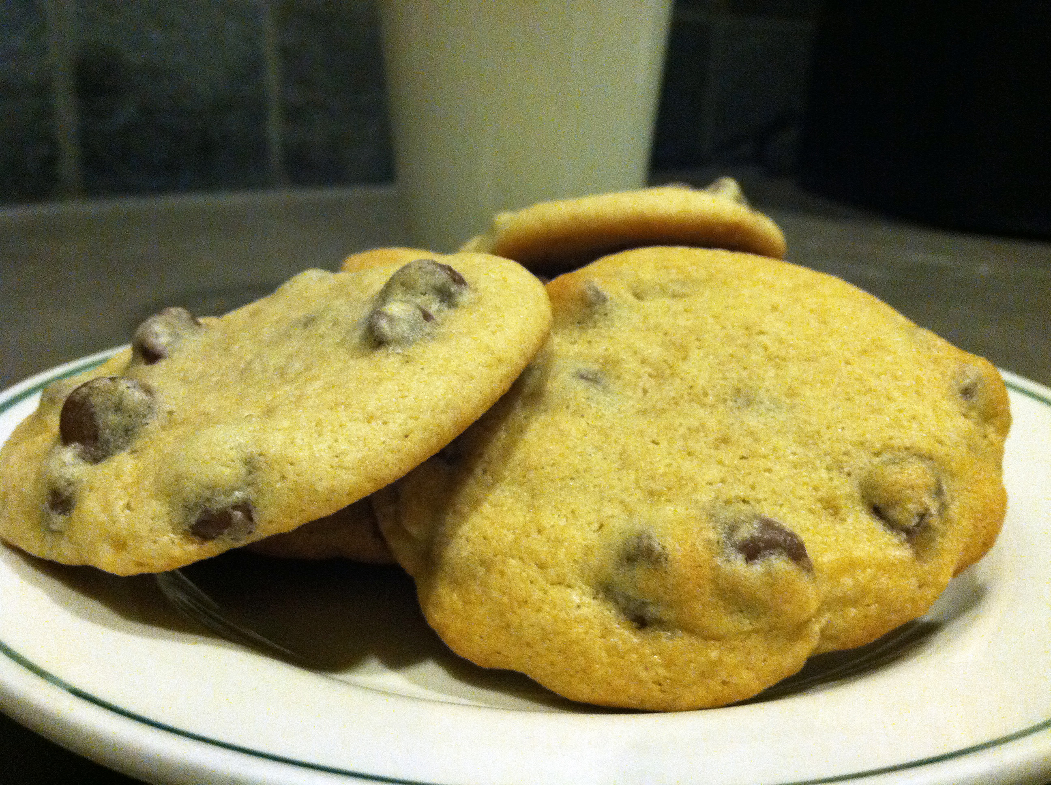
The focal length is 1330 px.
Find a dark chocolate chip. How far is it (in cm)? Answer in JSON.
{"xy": [104, 416], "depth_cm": 15.3}
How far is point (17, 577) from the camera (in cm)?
14.8
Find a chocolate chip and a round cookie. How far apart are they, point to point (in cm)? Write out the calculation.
Chocolate chip: pixel (413, 302), depth ≈ 15.6 cm
Round cookie: pixel (704, 485), depth ≈ 14.8 cm
Difference in the image plane ≈ 3.9 cm
Depth difference = 15.6 − 14.8 = 0.8 cm
Distance = √(difference in the image plane² + depth difference²) = √(3.9² + 0.8²) = 4.0 cm
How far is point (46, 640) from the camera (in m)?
0.138
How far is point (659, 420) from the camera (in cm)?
15.6
